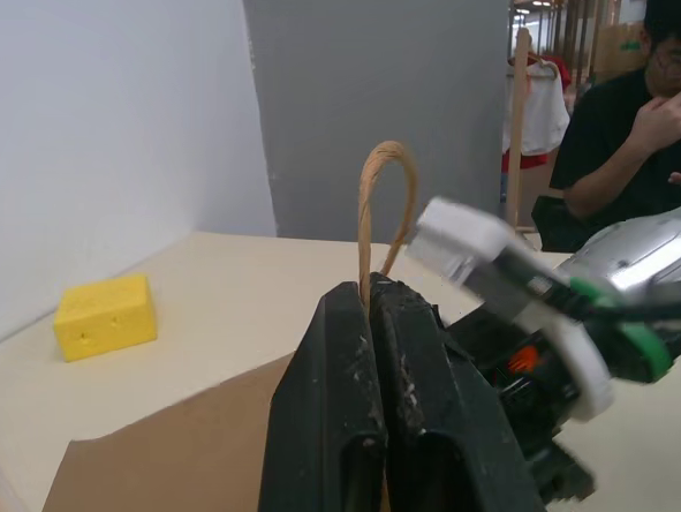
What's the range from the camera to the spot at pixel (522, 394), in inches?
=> The camera is 7.3 inches from the spot at pixel (522, 394).
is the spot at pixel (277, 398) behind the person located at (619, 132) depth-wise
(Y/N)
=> N
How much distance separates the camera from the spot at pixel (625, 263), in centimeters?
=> It's 21.7 centimeters away.
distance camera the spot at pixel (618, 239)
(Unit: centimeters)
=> It's roughly 23.5 centimeters from the lens.
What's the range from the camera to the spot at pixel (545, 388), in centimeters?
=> Roughly 18.3 centimeters from the viewpoint.
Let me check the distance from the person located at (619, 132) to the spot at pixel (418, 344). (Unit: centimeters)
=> 109.0 centimeters or so.
